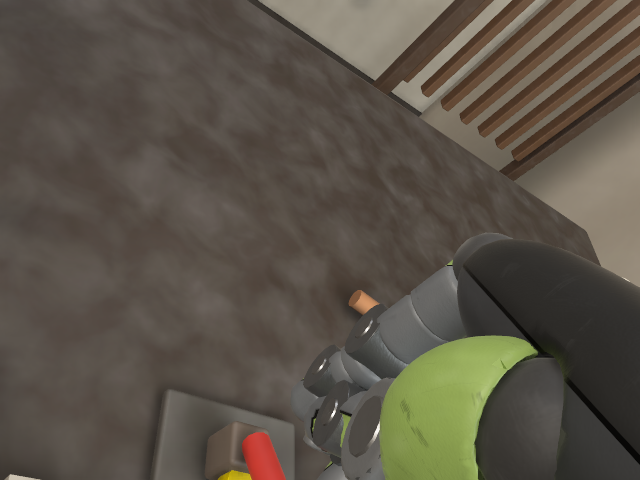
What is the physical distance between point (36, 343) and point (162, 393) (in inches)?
2.89

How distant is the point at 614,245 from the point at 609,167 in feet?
0.849

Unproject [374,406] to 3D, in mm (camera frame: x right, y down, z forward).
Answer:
(11, 35, 123)

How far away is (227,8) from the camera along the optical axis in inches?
24.42

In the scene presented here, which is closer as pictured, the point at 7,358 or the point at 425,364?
the point at 425,364

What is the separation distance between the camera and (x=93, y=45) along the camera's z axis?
1.503 ft

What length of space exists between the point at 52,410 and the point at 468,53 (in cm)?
131.2

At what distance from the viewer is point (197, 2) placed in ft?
1.932

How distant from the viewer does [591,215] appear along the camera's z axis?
1730 mm

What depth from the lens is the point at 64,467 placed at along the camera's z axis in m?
0.285

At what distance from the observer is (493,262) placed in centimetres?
11.9

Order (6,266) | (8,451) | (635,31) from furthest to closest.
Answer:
(635,31) > (6,266) > (8,451)

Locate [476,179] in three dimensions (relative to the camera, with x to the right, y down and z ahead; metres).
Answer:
(0.212, -0.082, 0.800)

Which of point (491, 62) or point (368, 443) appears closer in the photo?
point (368, 443)

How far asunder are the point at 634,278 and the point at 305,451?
1.436m

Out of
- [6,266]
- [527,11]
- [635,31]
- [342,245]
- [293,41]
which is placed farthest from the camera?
[527,11]

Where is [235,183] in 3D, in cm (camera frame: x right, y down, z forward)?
(-6.8, -4.6, 47.8)

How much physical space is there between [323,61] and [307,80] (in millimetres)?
64

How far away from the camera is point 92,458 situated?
295 millimetres

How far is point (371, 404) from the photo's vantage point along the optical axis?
0.409ft

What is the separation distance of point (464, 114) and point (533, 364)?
5.059ft

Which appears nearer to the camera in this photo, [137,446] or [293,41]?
[137,446]

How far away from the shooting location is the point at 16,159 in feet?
1.180
